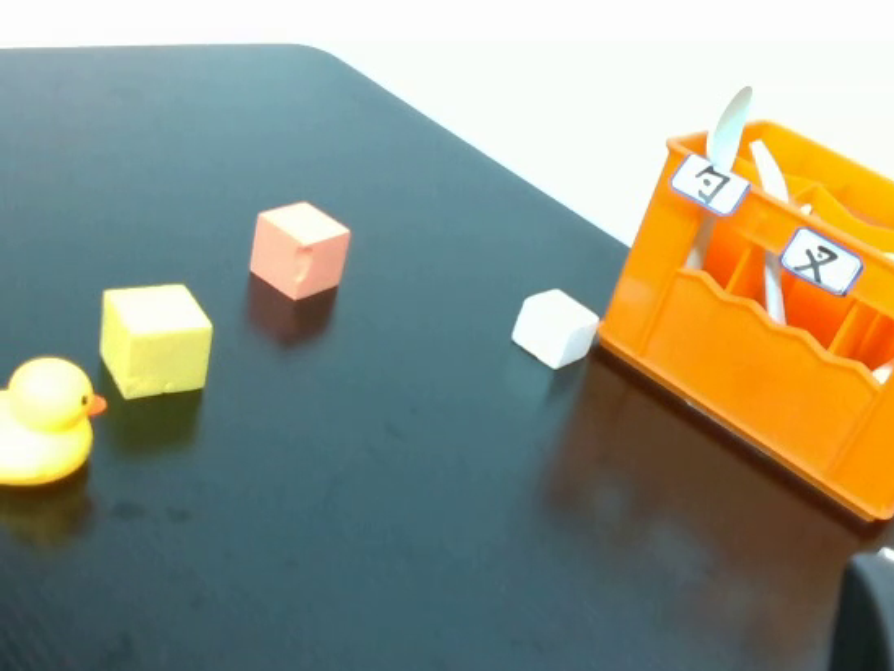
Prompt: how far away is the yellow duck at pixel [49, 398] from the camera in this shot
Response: 0.376m.

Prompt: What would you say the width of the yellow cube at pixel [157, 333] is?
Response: 0.048m.

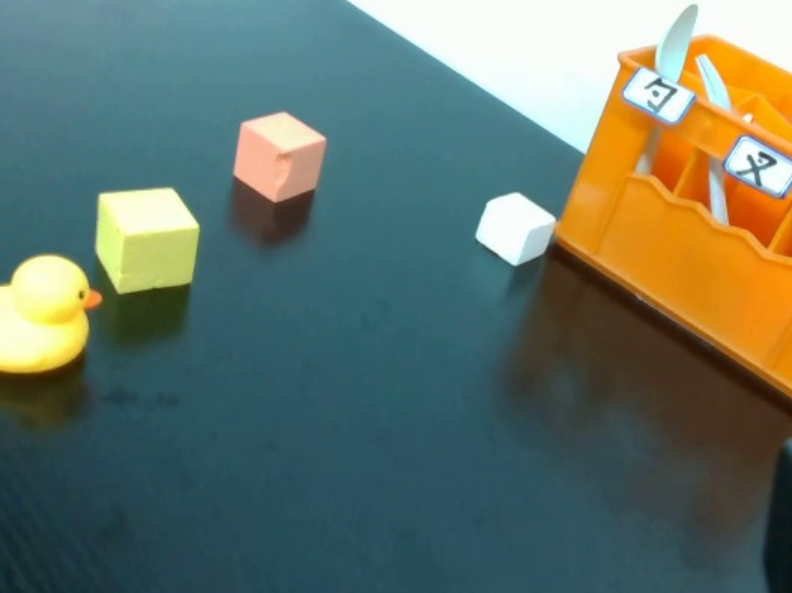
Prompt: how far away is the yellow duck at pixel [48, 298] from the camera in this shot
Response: 0.376m.

